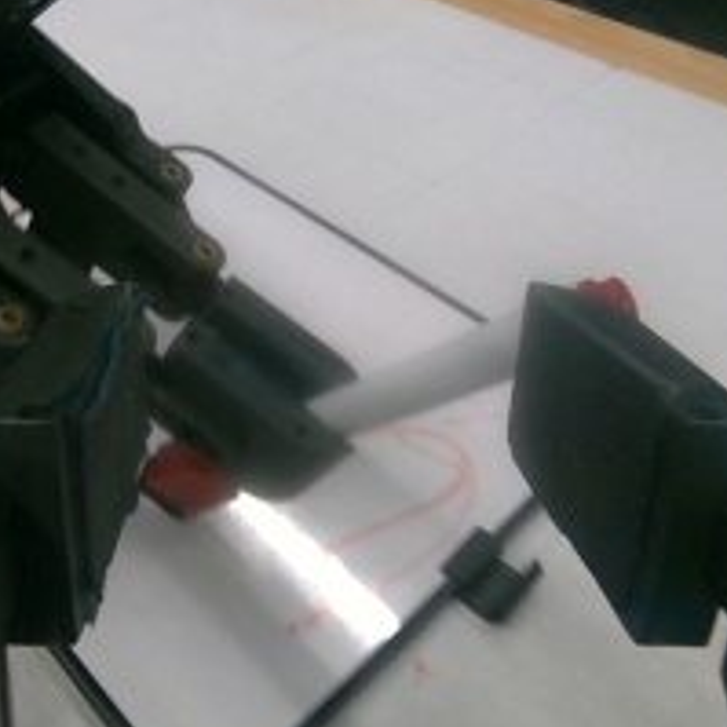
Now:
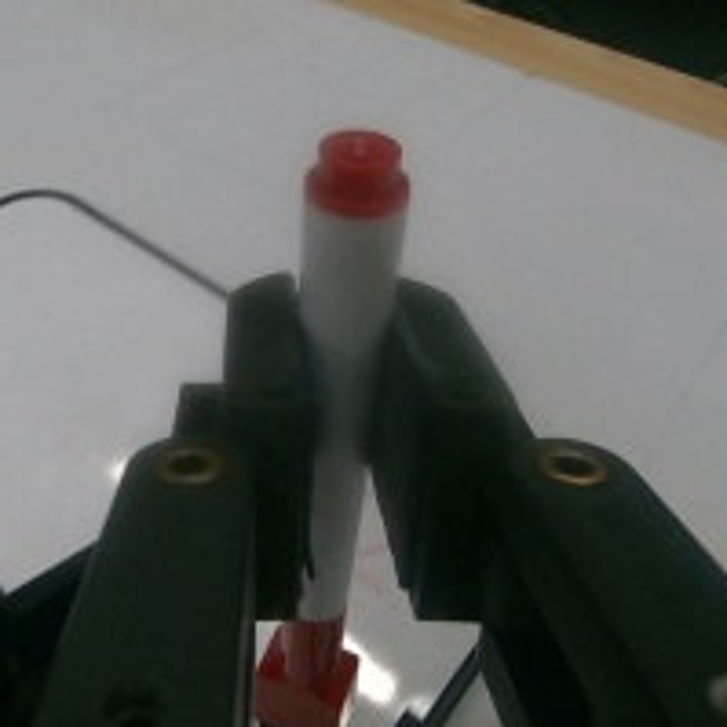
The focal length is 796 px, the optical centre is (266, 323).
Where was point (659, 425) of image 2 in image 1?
[705, 353]
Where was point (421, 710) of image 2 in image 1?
[488, 531]
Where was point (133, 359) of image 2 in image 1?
[263, 276]
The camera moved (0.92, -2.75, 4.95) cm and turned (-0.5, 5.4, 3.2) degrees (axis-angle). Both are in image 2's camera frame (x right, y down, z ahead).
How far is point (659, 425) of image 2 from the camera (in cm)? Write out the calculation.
Match in image 1: (705, 353)
Lens distortion: small
With the camera's turn undone = (705, 353) rotated by (0.5, -5.4, -3.2) degrees = (612, 323)
Parallax in y = 323 - 425 = -102 px
Pixels from centre = 323 - 323 = 0 px
Depth = (focal length · move down - pixels from centre · move ahead) / parallax = (796 · (-2.75) - 0 · 4.95) / (-102) = (-2189 - 0) / (-102) = -2189 / (-102) = 21.5 cm
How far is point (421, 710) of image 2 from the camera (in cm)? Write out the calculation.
Match in image 1: (488, 531)
Lens distortion: small
With the camera's turn undone = (488, 531) rotated by (0.5, -5.4, -3.2) degrees = (419, 509)
Parallax in y = 509 - 710 = -201 px
Pixels from centre = 509 - 323 = 186 px
Depth = (focal length · move down - pixels from centre · move ahead) / parallax = (796 · (-2.75) - 186 · 4.95) / (-201) = (-2189 - 920.7) / (-201) = -3109.7 / (-201) = 15.5 cm
